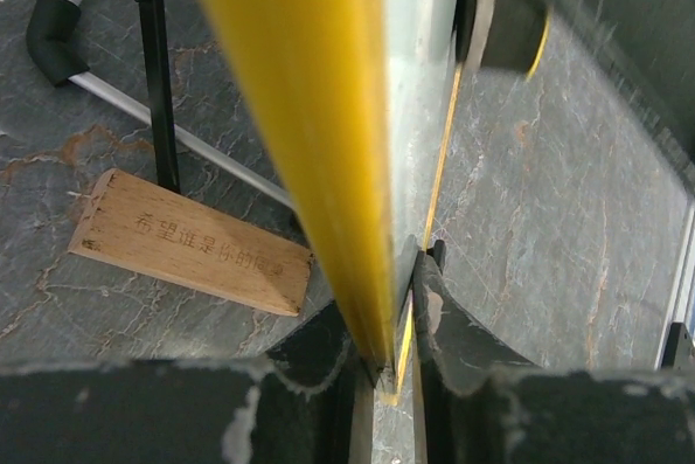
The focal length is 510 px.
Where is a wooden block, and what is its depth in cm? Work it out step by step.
Location: (147, 230)
Endpoints: (85, 208), (308, 275)
Apparent size = √((308 - 85)² + (275 - 208)²) = 233 px
Actual size ≈ 7.4 cm
Depth = focal length × actual size / apparent size = 510 × 7.4 / 233 = 16.2 cm
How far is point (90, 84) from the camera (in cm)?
15.1
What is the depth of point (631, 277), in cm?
44.0
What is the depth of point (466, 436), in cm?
3.0
